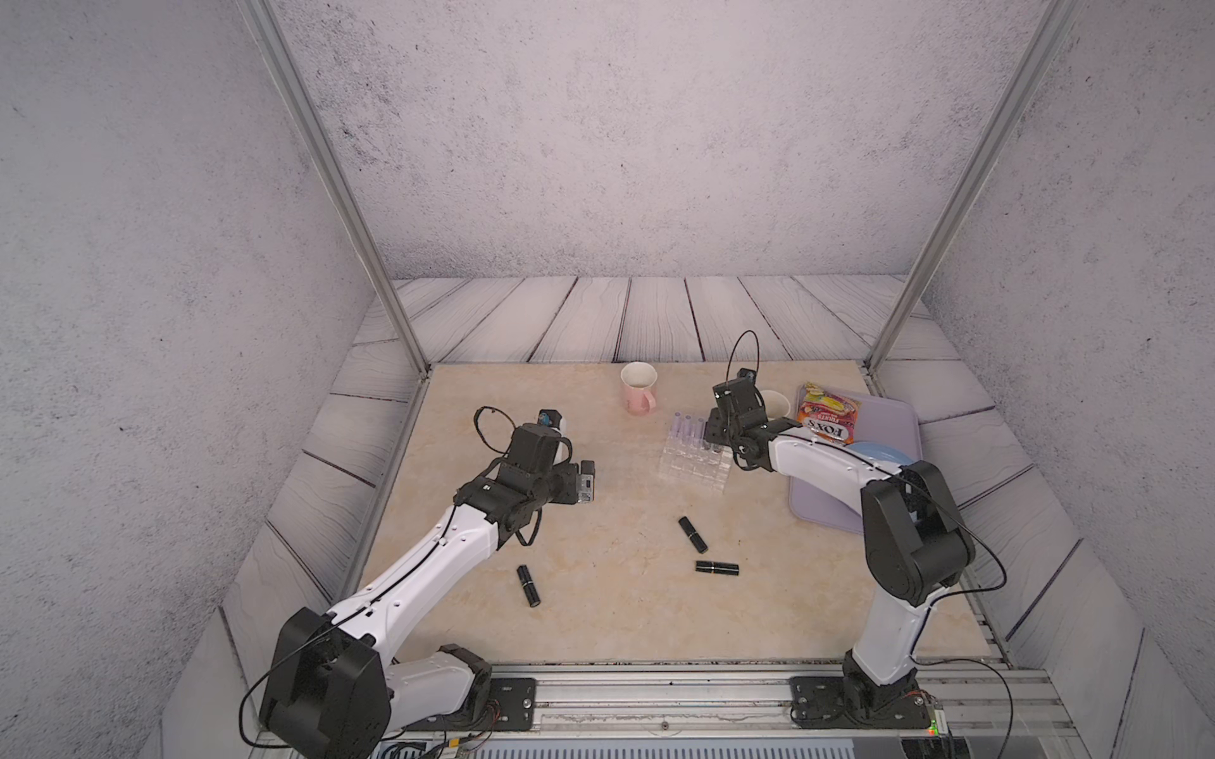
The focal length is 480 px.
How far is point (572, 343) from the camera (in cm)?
122.2
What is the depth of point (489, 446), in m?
0.678
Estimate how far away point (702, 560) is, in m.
0.900
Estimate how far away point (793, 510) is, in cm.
95.7
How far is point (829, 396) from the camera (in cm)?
111.4
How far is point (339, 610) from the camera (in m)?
0.435
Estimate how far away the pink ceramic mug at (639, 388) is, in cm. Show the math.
Physical size ≈ 12.8 cm
Edge pixels: (639, 360), (639, 417)
Apparent size = 417 - 360 = 57 px
Depth = focal length × physical size / apparent size = 480 × 12.8 / 57 = 107.8 cm
